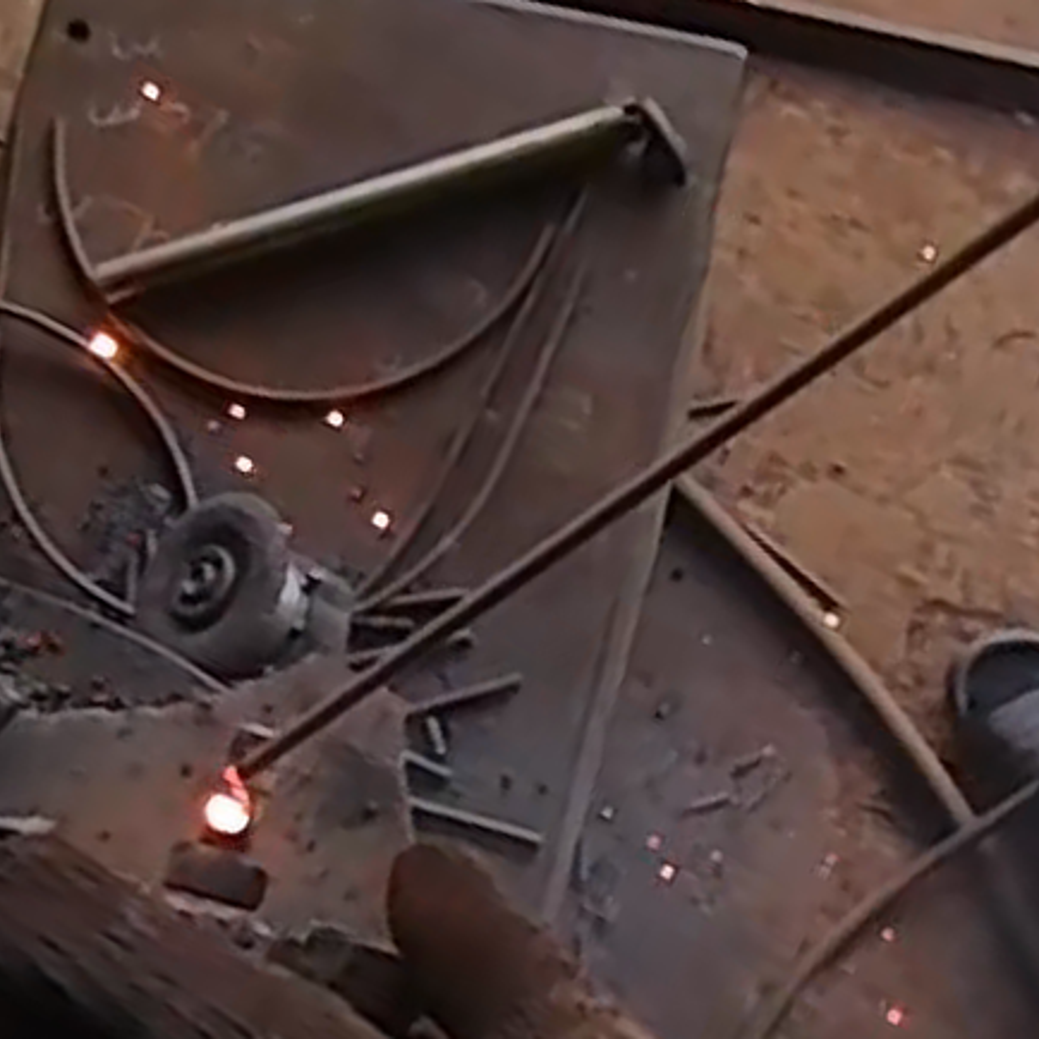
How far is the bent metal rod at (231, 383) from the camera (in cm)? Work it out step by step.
Edges: (47, 162), (541, 271)
Actual span ≈ 22.7 cm
Span in the image = √((541 − 47)² + (271 − 162)²) = 506 px
Focal length ≈ 1720 px
Depth = focal length × actual span ÷ span in the image = 1720 × 22.7 ÷ 506 = 77.2 cm
